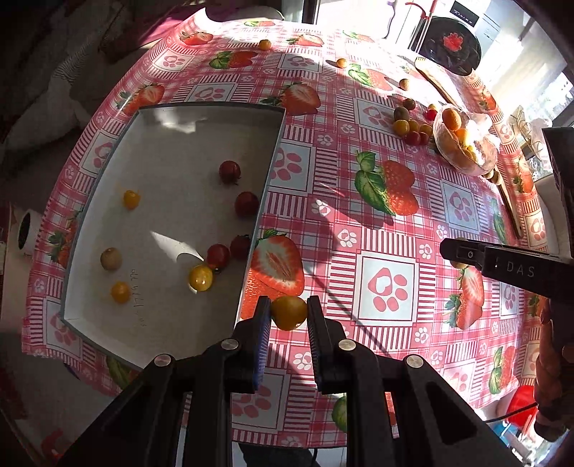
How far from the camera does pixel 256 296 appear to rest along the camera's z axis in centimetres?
20.1

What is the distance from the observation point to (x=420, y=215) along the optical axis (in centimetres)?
23.4

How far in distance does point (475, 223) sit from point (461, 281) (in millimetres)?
99

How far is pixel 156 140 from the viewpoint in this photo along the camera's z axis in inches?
9.25

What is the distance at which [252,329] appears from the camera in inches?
3.46

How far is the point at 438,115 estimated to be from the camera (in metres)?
0.234

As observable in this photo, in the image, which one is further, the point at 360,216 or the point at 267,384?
the point at 360,216

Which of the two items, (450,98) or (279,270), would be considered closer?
(279,270)

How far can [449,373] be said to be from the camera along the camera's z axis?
0.610 ft

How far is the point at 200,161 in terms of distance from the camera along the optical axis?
22.9 cm

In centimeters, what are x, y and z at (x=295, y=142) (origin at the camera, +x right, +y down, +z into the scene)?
(0.8, -12.3, 24.7)

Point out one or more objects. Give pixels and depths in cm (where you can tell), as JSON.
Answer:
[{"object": "yellow cherry tomato", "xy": [288, 311], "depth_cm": 11.3}, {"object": "grey tray", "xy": [265, 180]}, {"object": "tan fruit", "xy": [110, 259], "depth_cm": 17.4}]

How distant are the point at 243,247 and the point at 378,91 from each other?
0.344 m

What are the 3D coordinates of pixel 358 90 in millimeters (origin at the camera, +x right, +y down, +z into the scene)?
(115, -255, 288)

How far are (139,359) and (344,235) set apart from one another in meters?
0.252

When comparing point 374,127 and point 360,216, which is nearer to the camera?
point 360,216

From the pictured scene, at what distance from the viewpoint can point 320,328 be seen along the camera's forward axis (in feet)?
0.292

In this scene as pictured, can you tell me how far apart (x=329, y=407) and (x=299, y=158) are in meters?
0.272
